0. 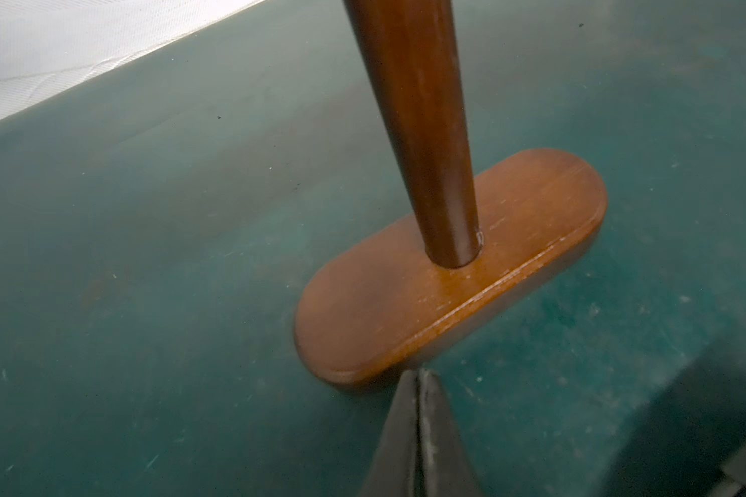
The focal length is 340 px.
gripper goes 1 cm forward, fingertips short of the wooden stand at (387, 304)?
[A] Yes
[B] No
[A]

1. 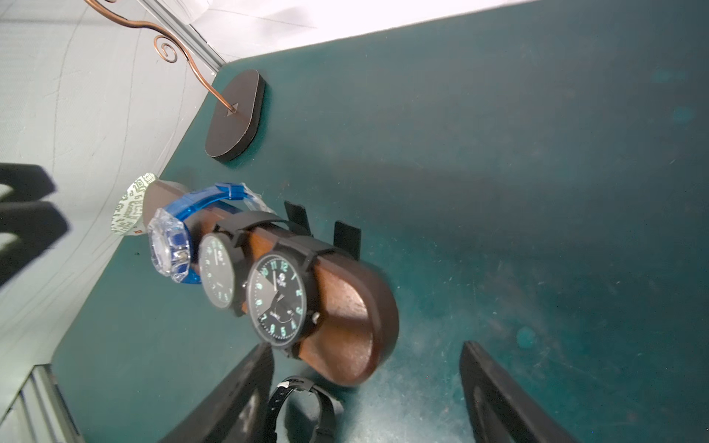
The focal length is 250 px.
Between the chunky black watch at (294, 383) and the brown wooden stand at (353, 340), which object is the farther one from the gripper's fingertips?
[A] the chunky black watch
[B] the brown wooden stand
[A]

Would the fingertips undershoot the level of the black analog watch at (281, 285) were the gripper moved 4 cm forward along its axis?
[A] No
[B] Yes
[A]

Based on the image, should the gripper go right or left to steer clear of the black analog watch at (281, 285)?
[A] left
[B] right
[B]

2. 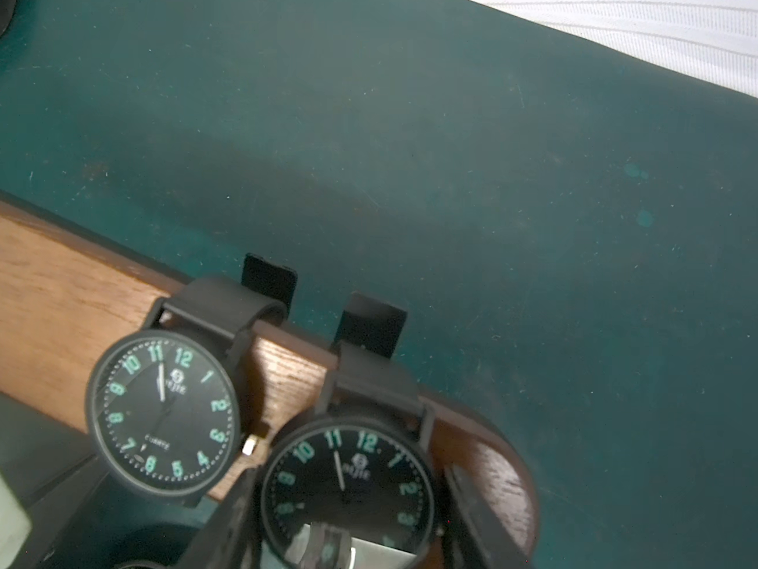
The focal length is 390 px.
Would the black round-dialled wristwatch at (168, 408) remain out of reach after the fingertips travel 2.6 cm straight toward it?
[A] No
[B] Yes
[B]

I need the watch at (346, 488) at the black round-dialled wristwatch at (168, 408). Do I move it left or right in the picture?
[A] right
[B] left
[B]

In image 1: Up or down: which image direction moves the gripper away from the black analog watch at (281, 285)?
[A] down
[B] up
[A]

